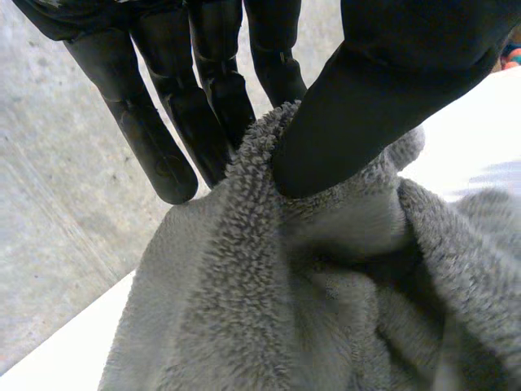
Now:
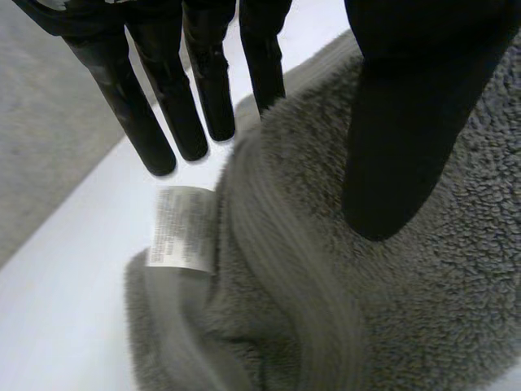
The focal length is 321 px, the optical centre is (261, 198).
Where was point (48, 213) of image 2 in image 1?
out of view
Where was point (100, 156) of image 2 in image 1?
[36, 342]
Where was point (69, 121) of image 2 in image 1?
[10, 302]
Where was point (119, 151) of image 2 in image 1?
[58, 341]
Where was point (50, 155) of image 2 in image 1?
out of view
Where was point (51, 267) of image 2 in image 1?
out of view
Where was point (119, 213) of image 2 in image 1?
out of view
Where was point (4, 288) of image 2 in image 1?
out of view
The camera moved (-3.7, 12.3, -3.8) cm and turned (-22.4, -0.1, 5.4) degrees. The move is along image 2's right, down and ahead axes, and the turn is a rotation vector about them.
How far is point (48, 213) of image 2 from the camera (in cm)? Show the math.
Same point in image 1: out of view, so can't triangulate
Estimated depth ~ 53.0 cm
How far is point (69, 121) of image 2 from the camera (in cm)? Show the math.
Same point in image 1: (10, 302)
Lens distortion: small
With the camera's turn undone = (10, 302) rotated by (22.4, 0.1, -5.4) degrees = (30, 195)
Disparity in y = 195 - 121 = 74 px
Pixels from centre = 195 - 198 = -3 px
Depth = (focal length * move down - pixels from centre * move ahead) / disparity = (321 * 12.3 - (-3) * (-3.8)) / 74 = (3948.3 - 11.4) / 74 = 3936.9 / 74 = 53.2 cm
